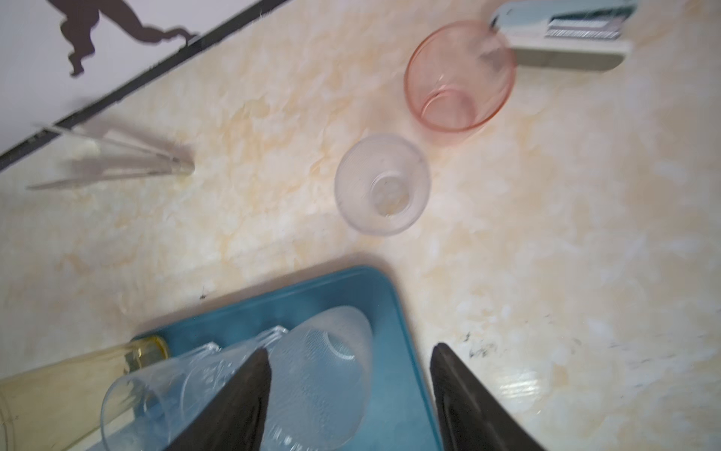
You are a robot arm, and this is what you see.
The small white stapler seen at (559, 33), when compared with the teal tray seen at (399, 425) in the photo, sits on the right.
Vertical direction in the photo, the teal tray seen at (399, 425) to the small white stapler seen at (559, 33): up.
